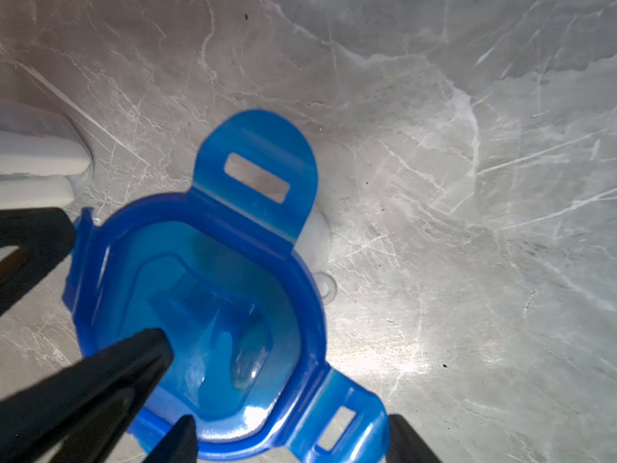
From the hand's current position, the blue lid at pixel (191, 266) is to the left.
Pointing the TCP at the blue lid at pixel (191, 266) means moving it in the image up.
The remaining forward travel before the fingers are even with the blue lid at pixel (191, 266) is 0.02 m.
